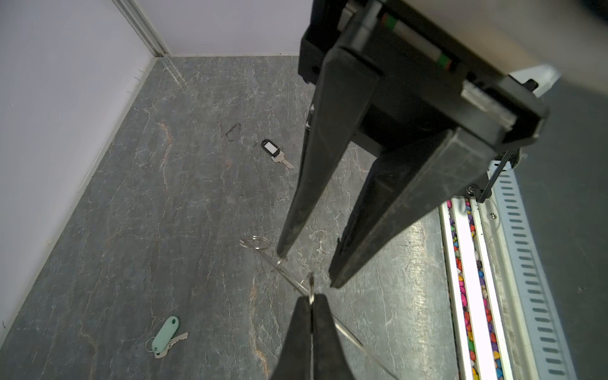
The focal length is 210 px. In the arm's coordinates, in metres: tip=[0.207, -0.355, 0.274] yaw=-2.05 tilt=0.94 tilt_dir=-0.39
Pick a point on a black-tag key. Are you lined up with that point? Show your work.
Black-tag key: at (275, 152)
Spot straight below the gripper: (327, 304)
Offset right in the image ~ -0.095 m
Offset up in the image ~ 0.262 m
Image right, in the arm's axes = (cos(yaw), sin(yaw)) = (cos(-2.05), sin(-2.05)) = (-0.461, -0.887)
Image up, in the arm's axes = (-sin(yaw), cos(yaw)) = (0.887, -0.461)
Move = offset right * image right + offset up * image up = -0.095 * (-0.461, -0.887) + 0.262 * (0.887, -0.461) = (0.276, -0.037) m
Target = tip + move = (0.207, -0.355) + (0.276, -0.037) = (0.483, -0.392) m
Length of the move = sqrt(0.276**2 + (-0.037)**2) = 0.278 m
Lined up (within 0.02 m)? 0.278 >= 0.02, so no
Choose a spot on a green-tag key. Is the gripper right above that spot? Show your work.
Green-tag key: at (166, 335)
Spot straight below the gripper: (327, 304)
Offset right in the image ~ -0.251 m
Offset up in the image ~ -0.041 m
Image right, in the arm's axes = (cos(yaw), sin(yaw)) = (cos(-2.05), sin(-2.05)) = (-0.461, -0.887)
Image up, in the arm's axes = (-sin(yaw), cos(yaw)) = (0.887, -0.461)
Move = offset right * image right + offset up * image up = -0.251 * (-0.461, -0.887) + (-0.041) * (0.887, -0.461) = (0.079, 0.242) m
Target = tip + move = (0.207, -0.355) + (0.079, 0.242) = (0.286, -0.113) m
Length of the move = sqrt(0.079**2 + 0.242**2) = 0.255 m
Lined up (within 0.02 m)? 0.255 >= 0.02, so no
